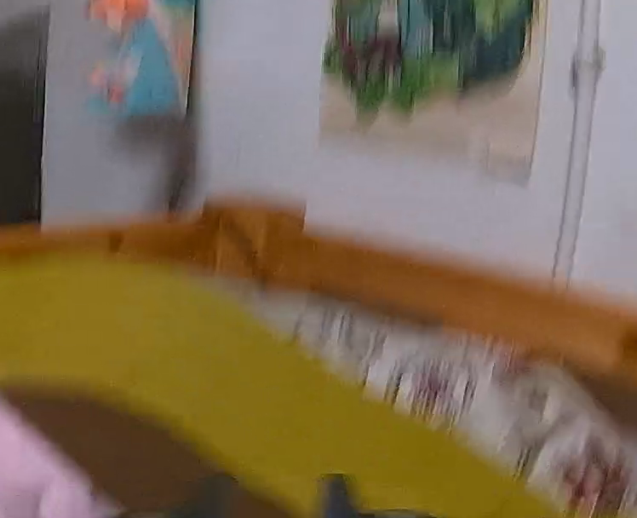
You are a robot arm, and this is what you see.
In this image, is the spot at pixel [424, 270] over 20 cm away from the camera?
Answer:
Yes
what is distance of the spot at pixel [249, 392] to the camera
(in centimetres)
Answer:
38.9 cm.
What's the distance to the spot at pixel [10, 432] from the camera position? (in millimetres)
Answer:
Roughly 303 mm from the viewpoint.
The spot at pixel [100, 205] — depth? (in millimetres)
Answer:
Approximately 1010 mm.
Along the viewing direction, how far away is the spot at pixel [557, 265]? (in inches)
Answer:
Its depth is about 20.9 in.
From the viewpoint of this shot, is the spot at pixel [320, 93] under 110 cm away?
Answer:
Yes
